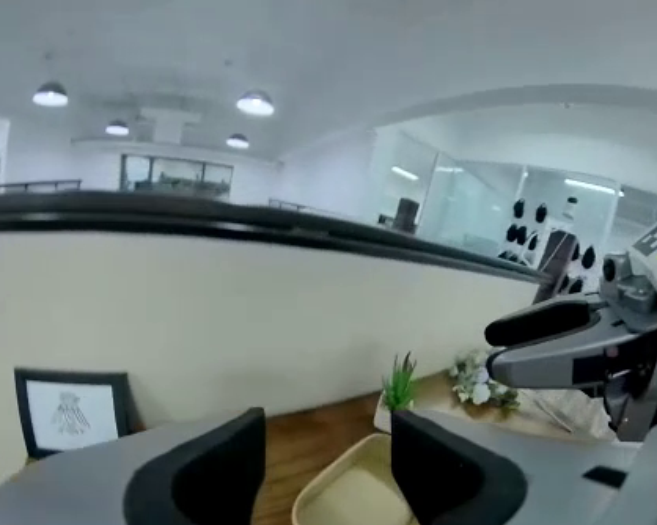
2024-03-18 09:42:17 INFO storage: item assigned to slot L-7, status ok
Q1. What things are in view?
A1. A framed picture, a potted green plant, white flowers, a cream tray, a wooden surface, a partition, ceiling lamps and robot grippers are in view.

Q2. What distance is the container at column 359, row 511 from the camera at, in centimeters?
A2. 17.9

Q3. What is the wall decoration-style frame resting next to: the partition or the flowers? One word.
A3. Partition

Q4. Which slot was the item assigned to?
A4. The item was assigned to slot L-7.

Q5. Could you estimate how far the spot at column 516, row 250 is from the camera, in centimeters?
A5. 272.8

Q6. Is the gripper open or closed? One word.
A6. Open

